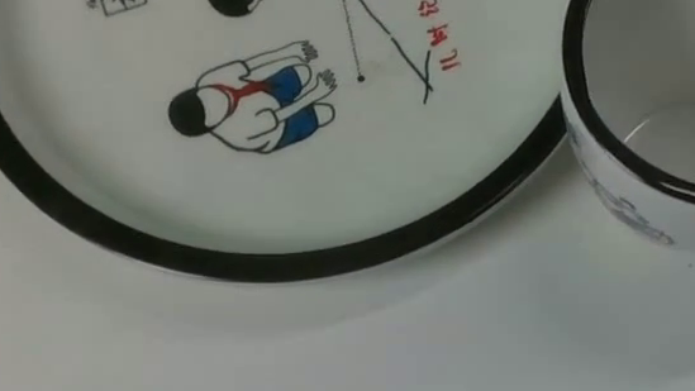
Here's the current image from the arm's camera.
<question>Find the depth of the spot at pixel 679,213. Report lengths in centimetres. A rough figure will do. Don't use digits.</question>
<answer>twenty-four centimetres</answer>
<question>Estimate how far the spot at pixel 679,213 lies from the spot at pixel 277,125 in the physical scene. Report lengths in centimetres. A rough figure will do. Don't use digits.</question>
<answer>thirteen centimetres</answer>
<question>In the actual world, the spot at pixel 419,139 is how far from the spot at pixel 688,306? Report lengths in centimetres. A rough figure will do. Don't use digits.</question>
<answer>nine centimetres</answer>
